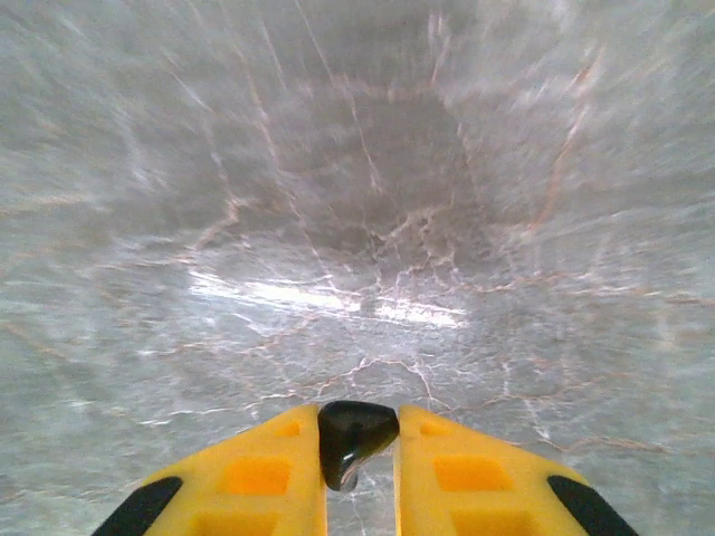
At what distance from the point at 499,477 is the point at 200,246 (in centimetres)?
9.3

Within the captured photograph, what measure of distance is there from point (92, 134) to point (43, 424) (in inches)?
4.52

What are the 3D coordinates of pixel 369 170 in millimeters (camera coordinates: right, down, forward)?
(2, -23, 107)

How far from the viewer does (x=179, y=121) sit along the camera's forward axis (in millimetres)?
106

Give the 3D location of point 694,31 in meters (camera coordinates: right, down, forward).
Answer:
(0.068, -0.048, 0.089)

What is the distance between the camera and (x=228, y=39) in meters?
0.097

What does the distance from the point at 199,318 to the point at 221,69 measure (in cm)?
7.1

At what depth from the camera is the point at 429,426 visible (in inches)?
3.19

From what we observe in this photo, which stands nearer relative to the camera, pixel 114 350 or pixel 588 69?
pixel 588 69

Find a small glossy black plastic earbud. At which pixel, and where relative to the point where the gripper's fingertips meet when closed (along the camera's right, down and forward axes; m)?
(355, 439), offset (-0.002, -0.002, -0.011)

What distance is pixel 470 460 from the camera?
0.231 ft

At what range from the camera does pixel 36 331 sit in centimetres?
13.9

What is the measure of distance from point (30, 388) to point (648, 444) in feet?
0.679

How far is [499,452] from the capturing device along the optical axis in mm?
70

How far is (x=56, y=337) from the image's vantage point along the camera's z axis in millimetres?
139

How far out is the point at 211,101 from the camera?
4.06 inches

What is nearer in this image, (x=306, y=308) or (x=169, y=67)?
(x=169, y=67)
